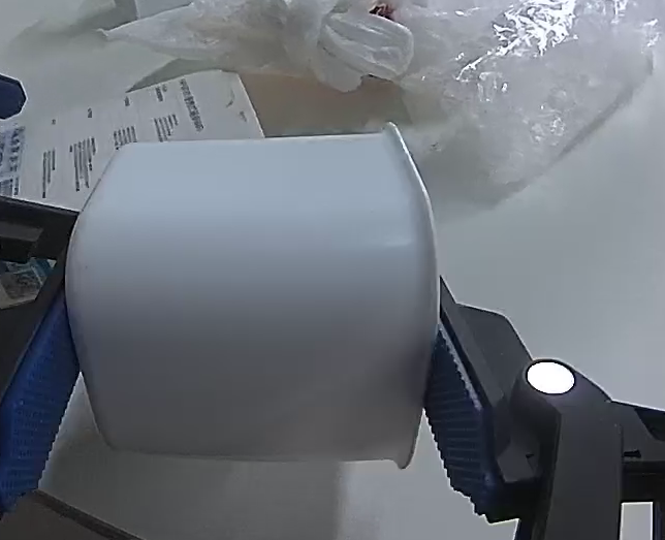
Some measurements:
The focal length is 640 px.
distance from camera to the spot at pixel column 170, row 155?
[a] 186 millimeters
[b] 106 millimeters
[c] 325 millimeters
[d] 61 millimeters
b
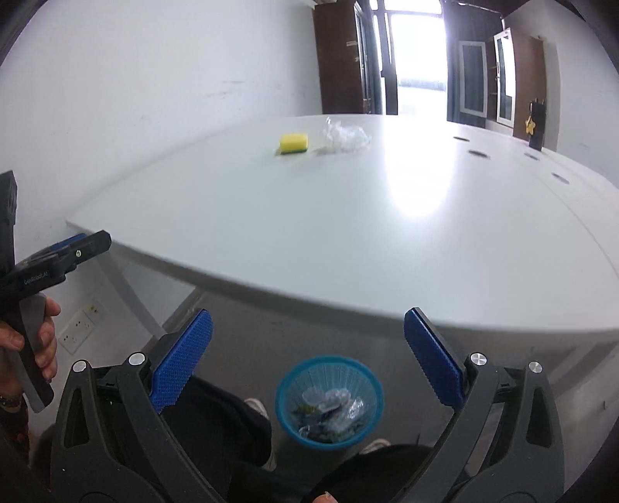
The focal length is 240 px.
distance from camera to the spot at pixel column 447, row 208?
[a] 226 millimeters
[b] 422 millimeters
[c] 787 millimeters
a
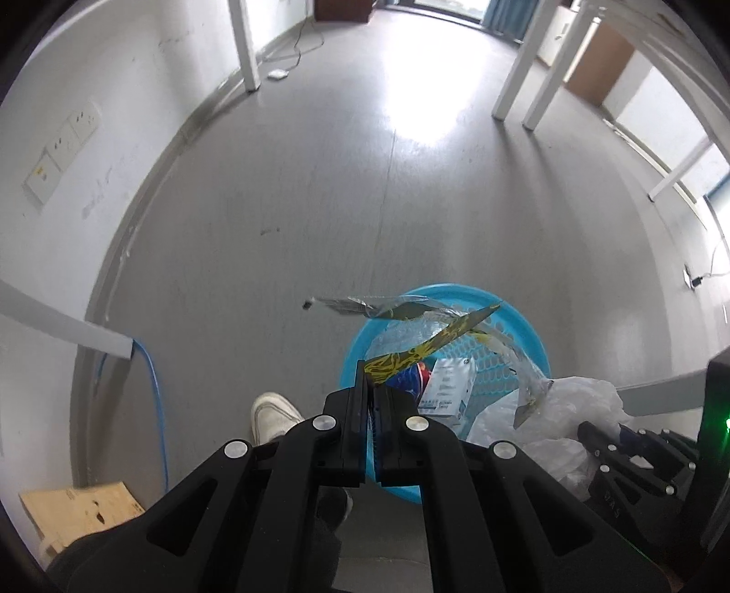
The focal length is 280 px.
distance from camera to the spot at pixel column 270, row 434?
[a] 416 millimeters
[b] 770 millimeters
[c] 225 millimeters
a
